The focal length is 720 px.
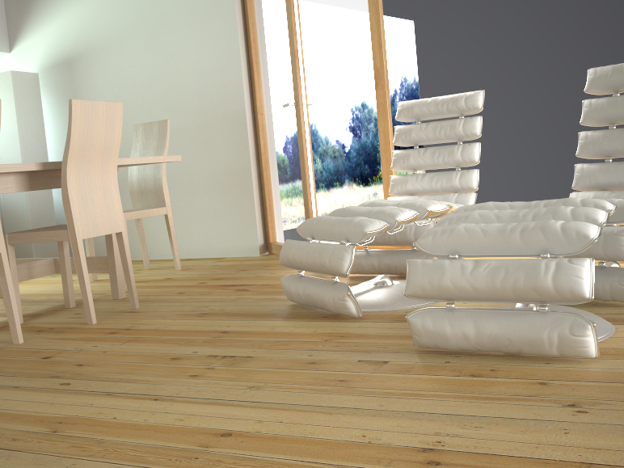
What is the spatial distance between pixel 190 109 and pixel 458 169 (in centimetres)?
214

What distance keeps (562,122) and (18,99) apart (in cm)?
395

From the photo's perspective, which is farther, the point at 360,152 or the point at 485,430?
the point at 360,152

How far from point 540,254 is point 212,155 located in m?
3.46

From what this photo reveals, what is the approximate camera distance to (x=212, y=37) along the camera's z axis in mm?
5130

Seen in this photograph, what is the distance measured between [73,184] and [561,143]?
2883 millimetres

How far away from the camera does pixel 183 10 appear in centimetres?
520

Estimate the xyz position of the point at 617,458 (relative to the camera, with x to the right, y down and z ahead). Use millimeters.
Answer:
(605, 445, 1446)

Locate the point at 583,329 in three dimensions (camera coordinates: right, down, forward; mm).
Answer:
(757, 265, 2021)

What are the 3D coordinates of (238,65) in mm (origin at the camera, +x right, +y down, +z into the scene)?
(-521, -1198, 5068)

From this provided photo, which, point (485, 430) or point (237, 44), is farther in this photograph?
point (237, 44)

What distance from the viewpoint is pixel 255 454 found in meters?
1.61

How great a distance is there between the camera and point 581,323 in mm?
2030

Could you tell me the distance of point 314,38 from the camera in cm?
2593

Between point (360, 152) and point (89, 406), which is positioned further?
point (360, 152)

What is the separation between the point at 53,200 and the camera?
5.93 metres

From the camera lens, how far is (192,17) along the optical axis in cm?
517

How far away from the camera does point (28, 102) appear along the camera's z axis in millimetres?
5531

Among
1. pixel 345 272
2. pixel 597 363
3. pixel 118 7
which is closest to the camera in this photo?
pixel 597 363

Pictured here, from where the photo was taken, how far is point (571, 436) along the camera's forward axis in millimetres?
1568

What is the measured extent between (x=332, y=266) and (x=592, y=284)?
108 centimetres

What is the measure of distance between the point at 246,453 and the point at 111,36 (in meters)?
4.57

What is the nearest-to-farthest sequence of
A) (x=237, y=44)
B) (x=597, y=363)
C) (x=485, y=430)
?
(x=485, y=430), (x=597, y=363), (x=237, y=44)
